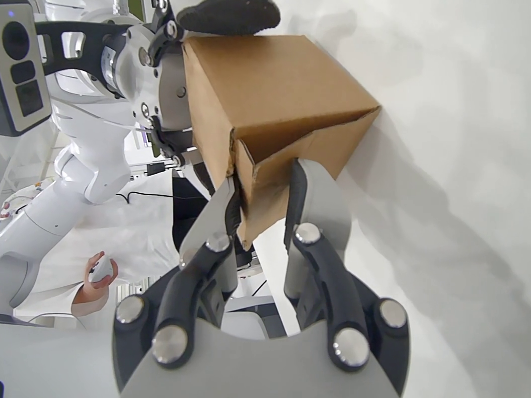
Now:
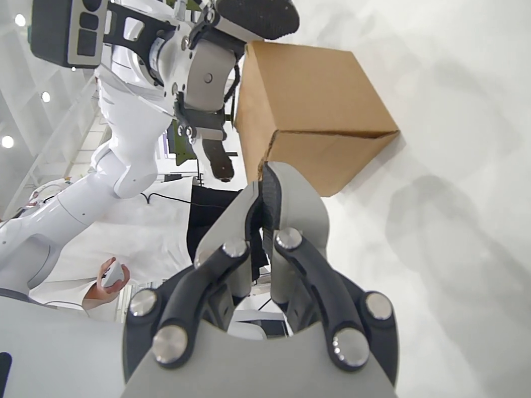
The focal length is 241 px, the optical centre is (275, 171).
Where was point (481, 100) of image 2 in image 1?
[477, 94]
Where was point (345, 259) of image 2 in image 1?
hidden
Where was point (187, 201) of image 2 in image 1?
[169, 195]
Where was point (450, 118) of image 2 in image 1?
[438, 115]
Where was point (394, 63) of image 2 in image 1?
[368, 45]
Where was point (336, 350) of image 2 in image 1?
on the gripper
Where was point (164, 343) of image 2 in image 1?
on the gripper
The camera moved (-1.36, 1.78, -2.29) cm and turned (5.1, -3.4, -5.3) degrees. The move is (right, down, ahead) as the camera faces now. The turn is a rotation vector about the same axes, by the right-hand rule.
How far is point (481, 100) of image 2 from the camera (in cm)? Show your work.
In image 1: (477, 94)
Lens distortion: too large to triangulate
Depth ~ 9.8 cm
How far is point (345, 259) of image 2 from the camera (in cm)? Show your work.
In image 1: hidden, so can't triangulate
Depth ~ 20.6 cm
